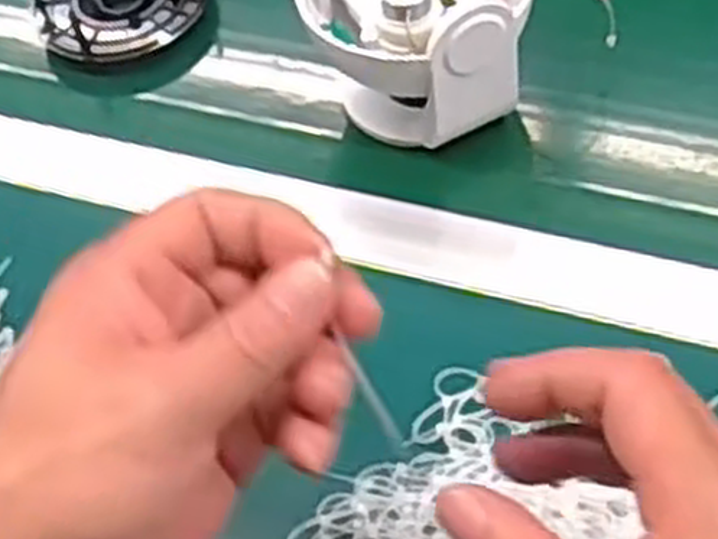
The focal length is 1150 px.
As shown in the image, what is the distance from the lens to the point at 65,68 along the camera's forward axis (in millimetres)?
663

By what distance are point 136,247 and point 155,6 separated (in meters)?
0.366

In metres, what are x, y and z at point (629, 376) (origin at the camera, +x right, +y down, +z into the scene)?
(0.069, 0.027, 0.292)

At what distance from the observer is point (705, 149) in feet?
1.857

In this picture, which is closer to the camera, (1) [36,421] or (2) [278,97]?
(1) [36,421]

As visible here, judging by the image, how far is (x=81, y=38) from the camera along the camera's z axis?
63.1 cm

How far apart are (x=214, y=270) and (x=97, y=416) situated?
0.064 meters

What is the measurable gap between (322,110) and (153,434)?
0.349 m

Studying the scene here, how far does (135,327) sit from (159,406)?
3.1cm

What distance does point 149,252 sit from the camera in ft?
1.056

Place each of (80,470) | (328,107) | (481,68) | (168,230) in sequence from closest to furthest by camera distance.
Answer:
1. (80,470)
2. (168,230)
3. (481,68)
4. (328,107)

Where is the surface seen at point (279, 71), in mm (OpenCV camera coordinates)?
(-44, -110, 636)

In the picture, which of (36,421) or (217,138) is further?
(217,138)

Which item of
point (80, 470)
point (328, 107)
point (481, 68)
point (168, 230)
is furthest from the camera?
point (328, 107)

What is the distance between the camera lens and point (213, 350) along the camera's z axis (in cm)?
30.2

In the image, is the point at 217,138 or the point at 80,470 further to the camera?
the point at 217,138

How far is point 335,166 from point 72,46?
6.65 inches

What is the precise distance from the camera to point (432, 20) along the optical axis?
515 mm

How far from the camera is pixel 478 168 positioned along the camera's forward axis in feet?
1.936

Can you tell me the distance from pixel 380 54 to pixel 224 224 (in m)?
0.224

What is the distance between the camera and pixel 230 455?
0.345 m

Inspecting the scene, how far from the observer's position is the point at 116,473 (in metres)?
0.292

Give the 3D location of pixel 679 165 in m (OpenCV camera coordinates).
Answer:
(0.159, -0.052, 0.563)
